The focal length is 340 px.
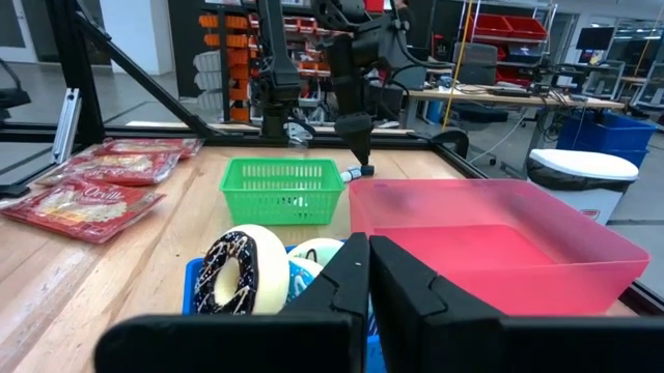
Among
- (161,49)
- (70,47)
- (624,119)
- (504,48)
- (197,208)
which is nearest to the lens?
(197,208)

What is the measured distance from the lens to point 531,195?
44.7cm

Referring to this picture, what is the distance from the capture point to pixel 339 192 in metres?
0.423

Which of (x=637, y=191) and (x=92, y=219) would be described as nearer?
(x=92, y=219)

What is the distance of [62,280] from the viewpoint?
0.320m

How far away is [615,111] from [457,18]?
1.700 m

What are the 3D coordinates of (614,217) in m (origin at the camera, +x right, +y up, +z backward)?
(2.036, -0.208, -2.407)

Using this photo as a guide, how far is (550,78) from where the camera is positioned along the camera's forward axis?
3.092 m

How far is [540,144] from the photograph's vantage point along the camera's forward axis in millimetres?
3116

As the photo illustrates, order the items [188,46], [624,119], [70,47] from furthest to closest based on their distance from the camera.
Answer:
1. [188,46]
2. [624,119]
3. [70,47]

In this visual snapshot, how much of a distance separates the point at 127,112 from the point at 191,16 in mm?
1227

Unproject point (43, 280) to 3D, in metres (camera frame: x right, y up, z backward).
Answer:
(-0.279, -0.088, -0.318)

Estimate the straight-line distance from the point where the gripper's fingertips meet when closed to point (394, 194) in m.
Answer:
0.333

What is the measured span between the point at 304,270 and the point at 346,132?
32.0cm

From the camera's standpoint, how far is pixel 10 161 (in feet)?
1.965

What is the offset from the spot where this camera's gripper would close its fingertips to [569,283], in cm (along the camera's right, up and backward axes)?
(19.7, -6.5, -18.4)

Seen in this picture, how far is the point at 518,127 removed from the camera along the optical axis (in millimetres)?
3659

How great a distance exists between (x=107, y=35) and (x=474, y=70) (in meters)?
2.669

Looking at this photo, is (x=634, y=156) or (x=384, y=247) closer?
(x=384, y=247)

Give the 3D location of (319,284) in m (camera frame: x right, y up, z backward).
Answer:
(-0.003, -0.020, -0.069)

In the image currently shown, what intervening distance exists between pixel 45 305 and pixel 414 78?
7.955 ft

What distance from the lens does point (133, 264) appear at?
34.8 cm

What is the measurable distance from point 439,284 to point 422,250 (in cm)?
36.0

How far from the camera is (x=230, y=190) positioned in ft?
1.310

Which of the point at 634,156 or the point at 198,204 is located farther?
the point at 634,156

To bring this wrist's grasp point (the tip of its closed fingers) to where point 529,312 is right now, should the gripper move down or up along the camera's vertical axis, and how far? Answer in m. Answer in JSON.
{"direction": "down", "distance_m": 0.095}

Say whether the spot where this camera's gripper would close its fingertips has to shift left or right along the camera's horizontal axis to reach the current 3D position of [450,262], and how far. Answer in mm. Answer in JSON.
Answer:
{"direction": "right", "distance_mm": 126}
